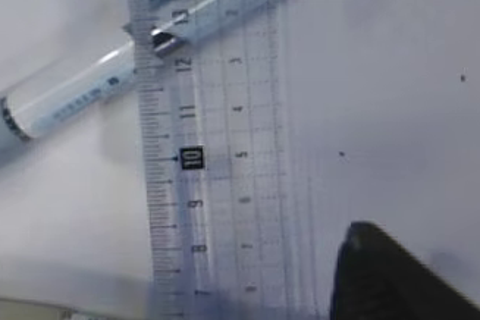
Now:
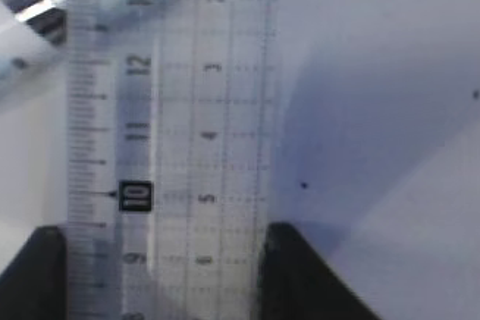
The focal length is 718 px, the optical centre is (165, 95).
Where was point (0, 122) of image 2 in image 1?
[120, 117]
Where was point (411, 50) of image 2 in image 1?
[412, 50]
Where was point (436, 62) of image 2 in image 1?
[431, 57]
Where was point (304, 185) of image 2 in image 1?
[341, 153]
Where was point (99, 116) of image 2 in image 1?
[193, 106]
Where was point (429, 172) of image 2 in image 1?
[432, 138]
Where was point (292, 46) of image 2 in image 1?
[326, 51]
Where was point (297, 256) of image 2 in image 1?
on the gripper
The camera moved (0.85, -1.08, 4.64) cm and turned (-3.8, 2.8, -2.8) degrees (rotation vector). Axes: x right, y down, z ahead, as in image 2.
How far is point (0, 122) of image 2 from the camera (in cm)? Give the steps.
Same point in image 1: (120, 117)
Lens distortion: small
Without the rotation = (120, 117) rotated by (3.8, -2.8, 2.8) degrees = (85, 66)
Parallax in x = 85 − 0 = 85 px
Pixels from centre = 85 − 165 = -80 px
Depth = (focal length × move right − pixels from centre × move ahead) / parallax = (718 × 0.85 − (-80) × 4.64) / 85 = (610.3 − (-371.2)) / 85 = 981.5 / 85 = 11.5 cm
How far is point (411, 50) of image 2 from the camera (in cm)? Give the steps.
Same point in image 1: (412, 50)
Lens distortion: small
Without the rotation = (412, 50) rotated by (3.8, -2.8, 2.8) degrees = (378, 14)
Parallax in y = 14 − 50 = -36 px
Pixels from centre = 14 − 95 = -81 px
Depth = (focal length × move down − pixels from centre × move ahead) / parallax = (718 × (-1.08) − (-81) × 4.64) / (-36) = (-775.44 − (-375.84)) / (-36) = -399.6 / (-36) = 11.1 cm
